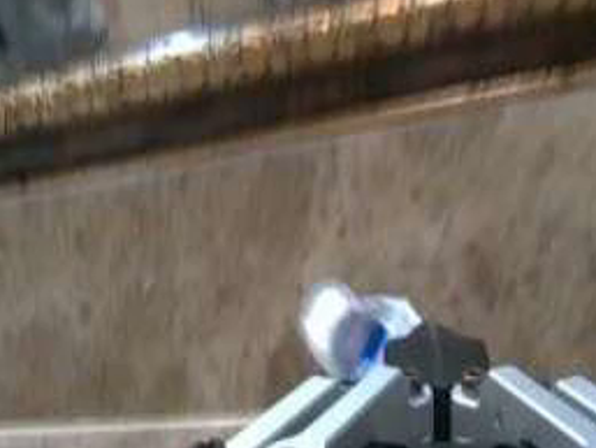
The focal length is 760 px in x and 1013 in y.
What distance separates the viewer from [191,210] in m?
0.465

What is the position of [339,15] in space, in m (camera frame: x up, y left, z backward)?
(0.081, -0.022, -0.386)

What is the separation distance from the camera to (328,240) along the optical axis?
43.2 centimetres

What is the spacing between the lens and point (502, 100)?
14.69 inches

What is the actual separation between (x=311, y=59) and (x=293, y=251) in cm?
8.9

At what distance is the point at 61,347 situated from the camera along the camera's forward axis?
1.739ft

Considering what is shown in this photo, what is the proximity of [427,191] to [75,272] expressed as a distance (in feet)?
0.790

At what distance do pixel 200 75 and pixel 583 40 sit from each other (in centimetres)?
20.6

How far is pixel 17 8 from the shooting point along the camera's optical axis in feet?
4.999

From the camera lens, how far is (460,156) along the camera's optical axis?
38.8 centimetres

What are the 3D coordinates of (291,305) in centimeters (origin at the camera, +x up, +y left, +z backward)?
(-3.4, 0.3, -45.1)

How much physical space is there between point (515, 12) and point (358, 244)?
0.133 meters

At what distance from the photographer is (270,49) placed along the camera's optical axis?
40.4 cm

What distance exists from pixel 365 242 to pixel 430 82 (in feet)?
0.259

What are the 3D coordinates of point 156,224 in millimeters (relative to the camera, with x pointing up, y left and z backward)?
(1, 85, -477)

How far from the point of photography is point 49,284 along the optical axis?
52.2cm

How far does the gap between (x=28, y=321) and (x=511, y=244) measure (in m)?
0.327

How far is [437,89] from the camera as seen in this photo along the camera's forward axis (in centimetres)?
38.6
